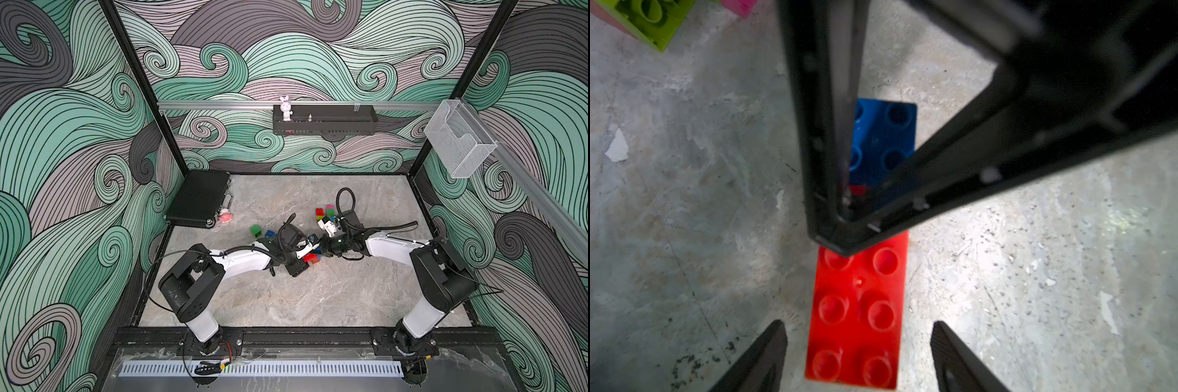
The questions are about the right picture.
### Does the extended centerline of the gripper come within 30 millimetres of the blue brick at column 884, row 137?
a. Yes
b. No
b.

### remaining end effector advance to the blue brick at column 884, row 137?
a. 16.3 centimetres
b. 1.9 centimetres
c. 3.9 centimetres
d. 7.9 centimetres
b.

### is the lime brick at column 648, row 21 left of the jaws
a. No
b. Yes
b.

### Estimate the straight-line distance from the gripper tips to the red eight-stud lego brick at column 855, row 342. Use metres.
0.018 metres

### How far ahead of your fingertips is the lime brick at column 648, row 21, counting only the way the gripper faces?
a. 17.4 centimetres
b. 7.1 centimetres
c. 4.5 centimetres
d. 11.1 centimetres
d.

